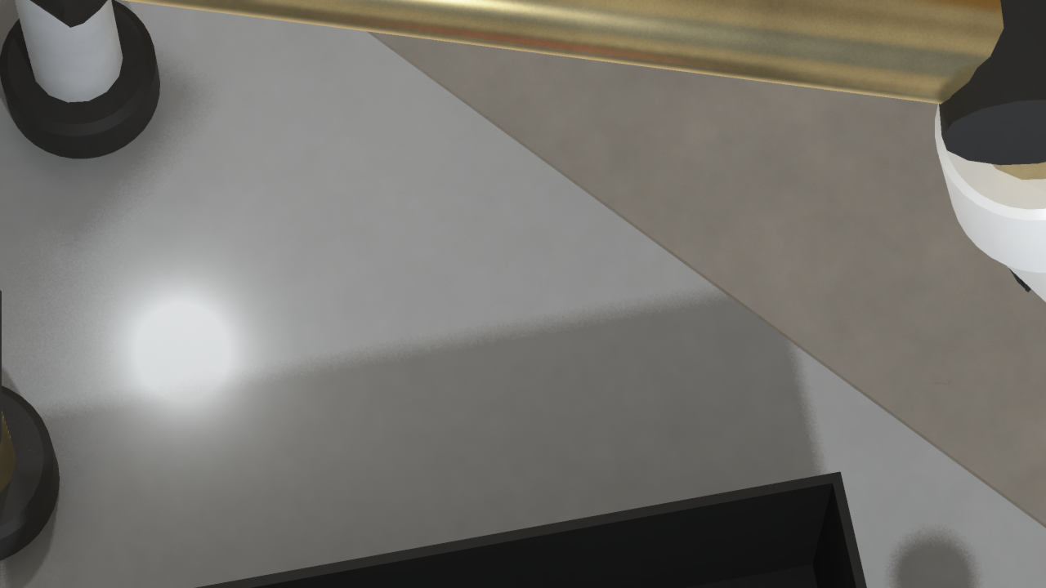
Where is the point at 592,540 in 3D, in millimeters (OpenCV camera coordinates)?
(29, 102, 1764)

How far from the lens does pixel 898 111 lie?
104.34 inches

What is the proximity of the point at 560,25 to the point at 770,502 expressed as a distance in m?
0.42

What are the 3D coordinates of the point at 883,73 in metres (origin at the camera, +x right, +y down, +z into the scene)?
(0.121, -0.074, 1.429)

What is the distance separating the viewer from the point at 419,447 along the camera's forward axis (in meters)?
1.88

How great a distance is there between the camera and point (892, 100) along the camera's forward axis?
2653mm

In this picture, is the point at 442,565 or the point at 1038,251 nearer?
the point at 1038,251

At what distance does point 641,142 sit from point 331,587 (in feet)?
3.03

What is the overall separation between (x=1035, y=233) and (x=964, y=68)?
0.12 metres

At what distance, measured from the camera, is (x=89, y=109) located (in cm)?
189.9

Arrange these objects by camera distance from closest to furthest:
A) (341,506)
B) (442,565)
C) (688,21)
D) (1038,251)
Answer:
(688,21)
(1038,251)
(442,565)
(341,506)

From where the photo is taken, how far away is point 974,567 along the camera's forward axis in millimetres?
1865

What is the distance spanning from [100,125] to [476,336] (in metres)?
0.19

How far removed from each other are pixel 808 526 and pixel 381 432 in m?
0.20

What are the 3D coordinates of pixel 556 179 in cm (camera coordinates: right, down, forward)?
(1.5, -5.2, 192.7)

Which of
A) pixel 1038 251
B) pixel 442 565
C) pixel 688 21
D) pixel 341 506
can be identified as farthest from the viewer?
pixel 341 506

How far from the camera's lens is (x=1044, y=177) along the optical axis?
4.989ft

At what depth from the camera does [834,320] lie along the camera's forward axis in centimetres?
260.2

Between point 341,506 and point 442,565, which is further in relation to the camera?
point 341,506

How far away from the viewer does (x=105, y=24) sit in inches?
72.76

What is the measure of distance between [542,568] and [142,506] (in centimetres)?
19.5

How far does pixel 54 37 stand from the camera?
72.17 inches
